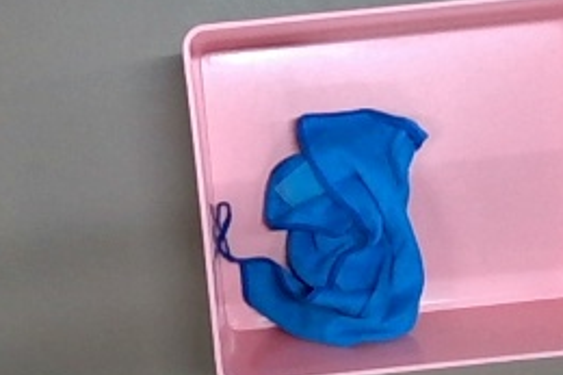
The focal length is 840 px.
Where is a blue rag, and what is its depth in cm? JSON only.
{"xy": [349, 287], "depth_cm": 60.8}
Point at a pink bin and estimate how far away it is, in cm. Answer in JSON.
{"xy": [546, 94], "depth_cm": 63.4}
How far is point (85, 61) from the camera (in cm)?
63.3
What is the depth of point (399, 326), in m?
0.60
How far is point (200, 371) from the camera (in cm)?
67.1
